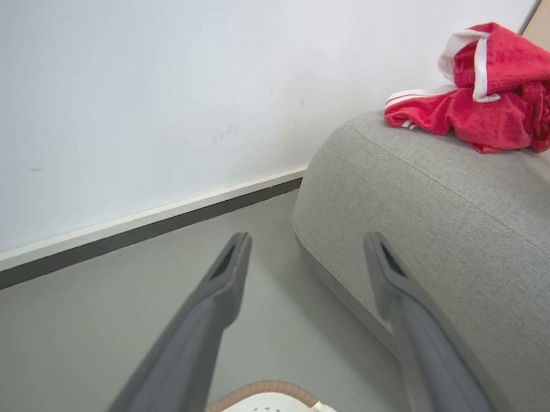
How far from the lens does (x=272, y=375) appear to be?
0.420m

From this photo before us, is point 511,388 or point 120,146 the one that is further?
point 120,146

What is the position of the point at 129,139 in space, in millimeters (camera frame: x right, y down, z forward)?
(-225, -104, 457)

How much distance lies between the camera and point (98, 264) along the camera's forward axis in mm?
522

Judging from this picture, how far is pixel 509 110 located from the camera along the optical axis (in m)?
0.317

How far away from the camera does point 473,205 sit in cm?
29.4

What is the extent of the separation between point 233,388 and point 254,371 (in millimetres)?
40

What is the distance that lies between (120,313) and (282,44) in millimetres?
542

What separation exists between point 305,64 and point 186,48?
252 millimetres

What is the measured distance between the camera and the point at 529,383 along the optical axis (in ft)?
0.836

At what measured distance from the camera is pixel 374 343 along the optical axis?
485 mm

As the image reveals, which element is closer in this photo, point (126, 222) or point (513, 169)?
point (513, 169)

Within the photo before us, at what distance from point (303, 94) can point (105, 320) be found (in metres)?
0.569

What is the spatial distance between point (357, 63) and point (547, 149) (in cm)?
44.7

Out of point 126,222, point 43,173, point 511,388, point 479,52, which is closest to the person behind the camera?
point 511,388

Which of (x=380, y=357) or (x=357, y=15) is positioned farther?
(x=357, y=15)

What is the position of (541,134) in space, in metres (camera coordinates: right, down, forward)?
(0.352, -0.097, 0.332)

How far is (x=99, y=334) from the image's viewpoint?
428 mm

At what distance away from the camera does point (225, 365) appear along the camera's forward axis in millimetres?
421

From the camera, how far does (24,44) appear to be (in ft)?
1.065

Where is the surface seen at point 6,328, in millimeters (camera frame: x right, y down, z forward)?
(-391, 177, 411)

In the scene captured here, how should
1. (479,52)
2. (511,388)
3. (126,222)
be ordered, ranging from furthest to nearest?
(126,222)
(479,52)
(511,388)

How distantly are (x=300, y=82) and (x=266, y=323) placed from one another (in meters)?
0.489
